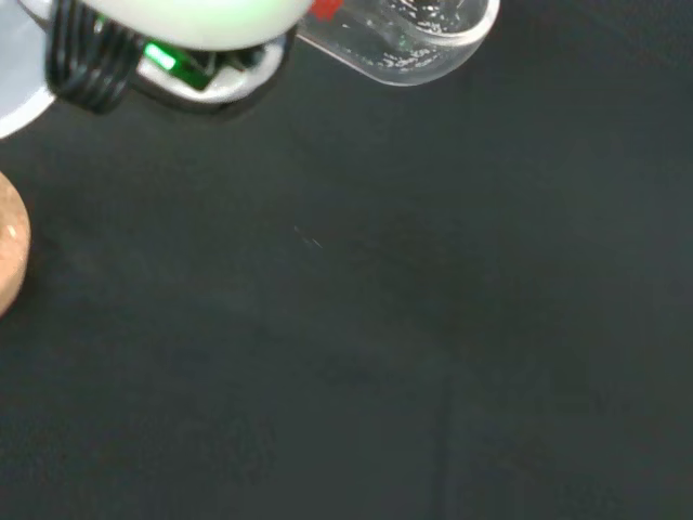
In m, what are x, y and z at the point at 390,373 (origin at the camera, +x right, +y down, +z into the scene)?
(0.023, 0.064, 0.374)

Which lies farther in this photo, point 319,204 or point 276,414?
point 319,204

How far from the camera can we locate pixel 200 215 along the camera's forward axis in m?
0.356

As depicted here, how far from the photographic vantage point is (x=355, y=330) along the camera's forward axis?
37.4 cm

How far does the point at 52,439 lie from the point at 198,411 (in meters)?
0.063

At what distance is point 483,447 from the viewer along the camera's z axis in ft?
1.260

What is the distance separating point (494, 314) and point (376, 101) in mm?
164

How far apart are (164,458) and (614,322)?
13.03 inches

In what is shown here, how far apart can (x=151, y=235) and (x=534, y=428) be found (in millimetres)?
253

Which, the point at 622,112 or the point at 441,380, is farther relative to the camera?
the point at 622,112

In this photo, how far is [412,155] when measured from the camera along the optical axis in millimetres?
448

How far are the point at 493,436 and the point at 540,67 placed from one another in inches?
12.72

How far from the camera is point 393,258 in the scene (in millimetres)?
407

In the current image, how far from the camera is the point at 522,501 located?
38.3 centimetres

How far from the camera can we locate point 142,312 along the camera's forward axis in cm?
32.1

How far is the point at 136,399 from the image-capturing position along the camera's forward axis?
305 mm

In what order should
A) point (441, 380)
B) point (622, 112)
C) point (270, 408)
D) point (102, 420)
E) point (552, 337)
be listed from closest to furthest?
point (102, 420) < point (270, 408) < point (441, 380) < point (552, 337) < point (622, 112)

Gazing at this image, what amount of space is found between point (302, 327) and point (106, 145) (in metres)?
0.140

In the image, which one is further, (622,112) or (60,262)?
(622,112)

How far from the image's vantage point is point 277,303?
0.357 m

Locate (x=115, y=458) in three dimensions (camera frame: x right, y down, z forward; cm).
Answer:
(-10.2, 8.6, 29.1)

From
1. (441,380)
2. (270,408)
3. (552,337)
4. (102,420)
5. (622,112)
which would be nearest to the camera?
(102,420)

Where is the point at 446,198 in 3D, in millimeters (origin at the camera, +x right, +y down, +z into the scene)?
(66, -42, 448)
